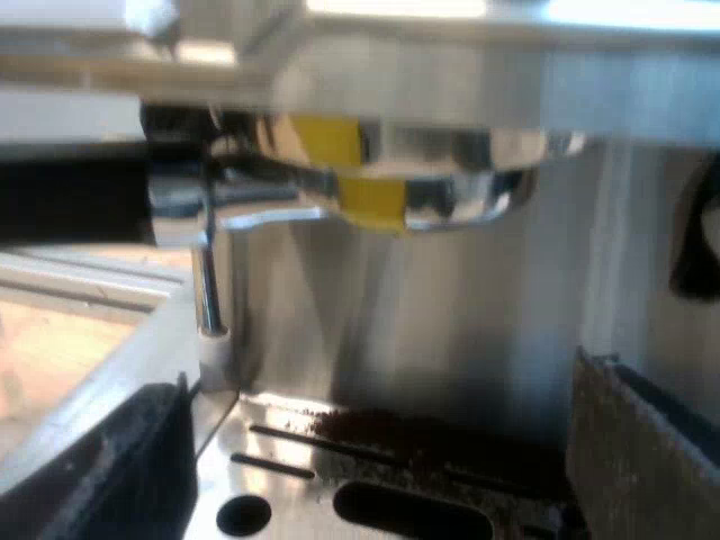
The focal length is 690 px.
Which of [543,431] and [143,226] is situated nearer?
[143,226]

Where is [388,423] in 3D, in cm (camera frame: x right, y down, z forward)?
(0.8, 5.7, 27.8)

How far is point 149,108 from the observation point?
0.742 feet

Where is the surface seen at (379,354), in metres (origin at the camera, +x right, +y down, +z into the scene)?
(0.004, 0.028, 0.265)

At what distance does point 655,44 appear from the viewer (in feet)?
0.277

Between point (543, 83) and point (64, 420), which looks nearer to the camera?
point (543, 83)

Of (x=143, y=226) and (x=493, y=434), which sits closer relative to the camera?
(x=143, y=226)

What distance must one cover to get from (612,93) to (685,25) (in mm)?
11

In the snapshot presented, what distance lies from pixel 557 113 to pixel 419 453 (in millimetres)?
196

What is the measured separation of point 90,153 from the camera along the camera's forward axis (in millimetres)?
155

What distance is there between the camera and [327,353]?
10.74 inches

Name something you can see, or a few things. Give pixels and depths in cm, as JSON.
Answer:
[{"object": "drip tray", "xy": [293, 450], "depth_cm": 26.8}, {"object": "metal holder", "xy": [383, 191], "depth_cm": 14.3}]

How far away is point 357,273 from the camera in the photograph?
9.83 inches

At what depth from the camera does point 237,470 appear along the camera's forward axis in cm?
26.0

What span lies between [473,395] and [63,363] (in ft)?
0.838

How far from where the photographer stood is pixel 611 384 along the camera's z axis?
0.315 ft

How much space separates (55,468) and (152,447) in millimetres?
14

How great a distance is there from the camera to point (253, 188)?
0.158 meters
